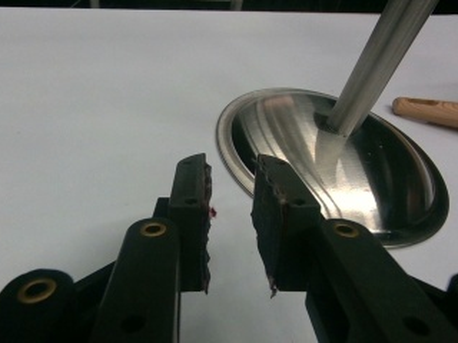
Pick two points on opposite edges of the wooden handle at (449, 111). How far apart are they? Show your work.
Actual size ≈ 1.7 cm
Edges: (447, 125), (452, 102)
Size in the image = √((452 - 447)² + (125 - 102)²) = 24 px
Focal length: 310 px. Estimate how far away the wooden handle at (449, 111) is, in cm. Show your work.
Depth = focal length · actual size / size in the image = 310 · 1.7 / 24 = 22.0 cm
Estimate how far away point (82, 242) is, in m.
0.132
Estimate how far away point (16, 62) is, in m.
0.225
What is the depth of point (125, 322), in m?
0.049
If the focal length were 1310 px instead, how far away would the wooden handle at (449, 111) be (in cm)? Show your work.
Depth = focal length · actual size / size in the image = 1310 · 1.7 / 24 = 92.8 cm
